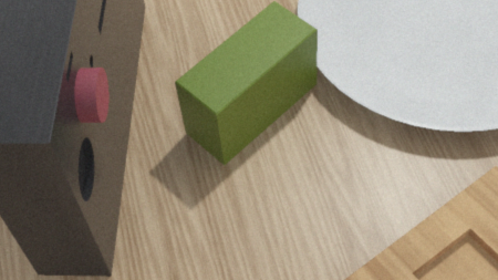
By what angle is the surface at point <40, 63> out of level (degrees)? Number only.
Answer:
0
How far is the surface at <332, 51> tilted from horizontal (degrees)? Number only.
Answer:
21
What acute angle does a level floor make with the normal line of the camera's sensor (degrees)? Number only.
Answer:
57
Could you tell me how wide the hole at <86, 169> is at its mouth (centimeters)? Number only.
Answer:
3
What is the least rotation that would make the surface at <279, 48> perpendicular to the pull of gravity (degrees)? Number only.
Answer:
0
